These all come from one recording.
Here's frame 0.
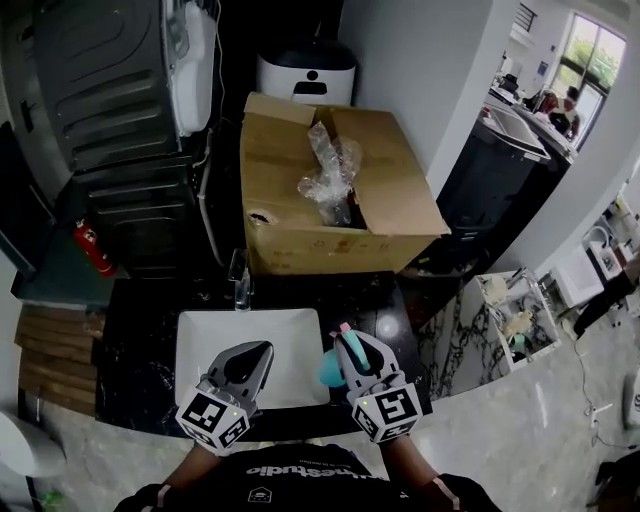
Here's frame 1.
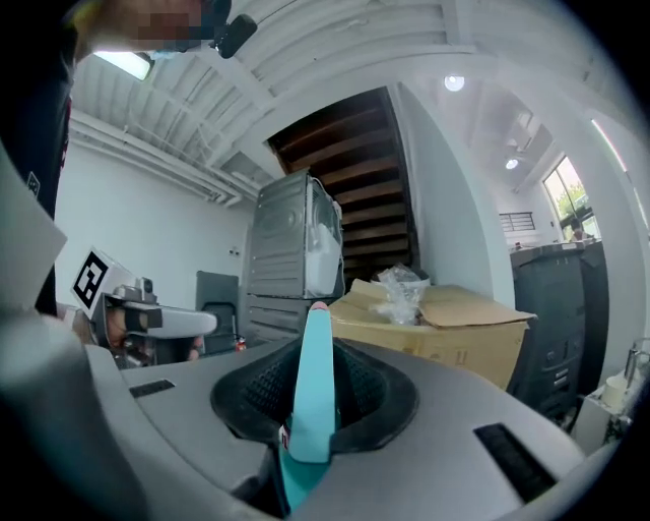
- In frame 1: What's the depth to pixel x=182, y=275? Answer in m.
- 1.60 m.
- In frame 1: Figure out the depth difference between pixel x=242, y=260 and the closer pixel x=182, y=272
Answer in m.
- 0.83 m.
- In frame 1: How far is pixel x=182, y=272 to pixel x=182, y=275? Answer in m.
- 0.03 m.
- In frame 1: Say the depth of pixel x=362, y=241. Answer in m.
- 2.20 m.
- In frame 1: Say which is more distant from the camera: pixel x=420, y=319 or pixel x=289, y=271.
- Pixel x=289, y=271.
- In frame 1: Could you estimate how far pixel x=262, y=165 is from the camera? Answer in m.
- 1.60 m.
